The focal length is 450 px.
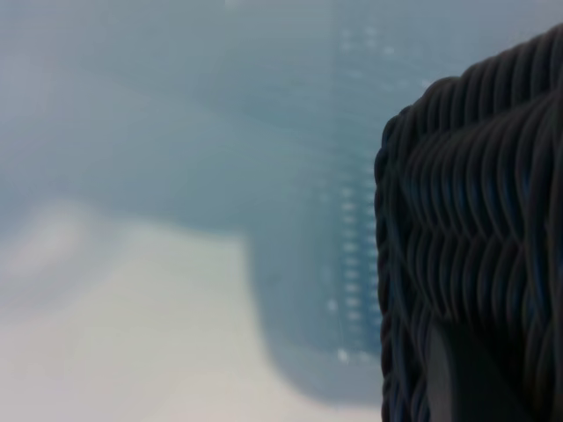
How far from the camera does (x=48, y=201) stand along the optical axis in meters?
0.192

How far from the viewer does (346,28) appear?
234mm

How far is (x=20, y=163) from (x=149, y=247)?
62 millimetres

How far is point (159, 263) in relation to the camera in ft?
0.669

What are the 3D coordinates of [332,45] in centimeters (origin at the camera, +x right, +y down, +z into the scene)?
(2.3, -7.8, 23.2)

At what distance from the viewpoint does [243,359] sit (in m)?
0.213

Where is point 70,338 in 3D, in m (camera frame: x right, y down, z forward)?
(-0.091, 0.058, 0.193)

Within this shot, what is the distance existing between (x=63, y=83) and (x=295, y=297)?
0.463 feet

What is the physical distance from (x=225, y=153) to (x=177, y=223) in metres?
0.040

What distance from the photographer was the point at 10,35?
19.0cm

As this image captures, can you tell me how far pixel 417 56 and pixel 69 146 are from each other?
0.587 ft

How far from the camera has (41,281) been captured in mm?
190

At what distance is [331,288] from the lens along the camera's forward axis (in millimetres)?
227

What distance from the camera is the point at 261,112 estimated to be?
0.721 ft

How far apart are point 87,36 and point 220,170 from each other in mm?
80

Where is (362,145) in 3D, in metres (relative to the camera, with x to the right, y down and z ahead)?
(0.039, -0.028, 0.234)

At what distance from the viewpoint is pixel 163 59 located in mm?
207

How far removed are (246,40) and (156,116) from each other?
0.057 m
